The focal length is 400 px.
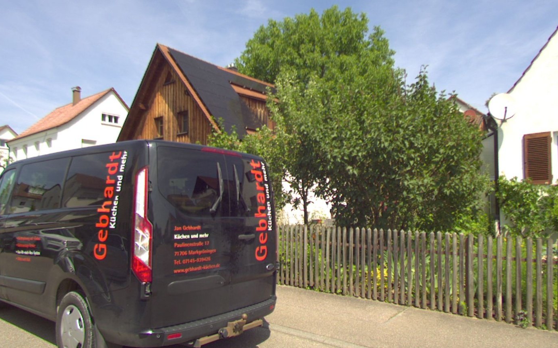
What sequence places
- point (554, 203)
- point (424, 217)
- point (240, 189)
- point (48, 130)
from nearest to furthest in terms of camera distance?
point (240, 189) < point (424, 217) < point (554, 203) < point (48, 130)

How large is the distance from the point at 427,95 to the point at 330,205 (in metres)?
2.47

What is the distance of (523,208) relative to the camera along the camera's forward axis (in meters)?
11.4

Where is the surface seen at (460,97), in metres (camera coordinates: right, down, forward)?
(2.91, -1.18, 6.52)

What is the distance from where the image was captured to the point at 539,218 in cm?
1106

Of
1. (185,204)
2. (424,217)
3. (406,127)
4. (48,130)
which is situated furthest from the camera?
(48,130)

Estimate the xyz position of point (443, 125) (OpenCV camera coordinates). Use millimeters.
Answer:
(2448, -707, 6036)

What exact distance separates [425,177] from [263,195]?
331cm

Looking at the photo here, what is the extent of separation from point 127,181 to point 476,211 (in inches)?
218

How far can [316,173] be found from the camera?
7495 millimetres

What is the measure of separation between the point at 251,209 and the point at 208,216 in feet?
1.70

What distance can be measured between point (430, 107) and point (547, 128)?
692 centimetres

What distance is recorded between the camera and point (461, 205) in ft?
21.4

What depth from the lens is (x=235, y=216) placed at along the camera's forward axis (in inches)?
145

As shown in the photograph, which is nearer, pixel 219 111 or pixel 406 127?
pixel 406 127

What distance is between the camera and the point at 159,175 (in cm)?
317

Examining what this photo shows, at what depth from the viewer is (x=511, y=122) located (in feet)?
38.4

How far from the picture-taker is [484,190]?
21.1 ft

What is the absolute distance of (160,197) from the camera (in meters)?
3.13

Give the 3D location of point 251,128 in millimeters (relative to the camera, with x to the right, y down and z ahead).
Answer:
(-1427, -2254, 20509)

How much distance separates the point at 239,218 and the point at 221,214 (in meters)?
0.20

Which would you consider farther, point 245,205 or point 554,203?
point 554,203

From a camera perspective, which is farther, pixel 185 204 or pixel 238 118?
pixel 238 118
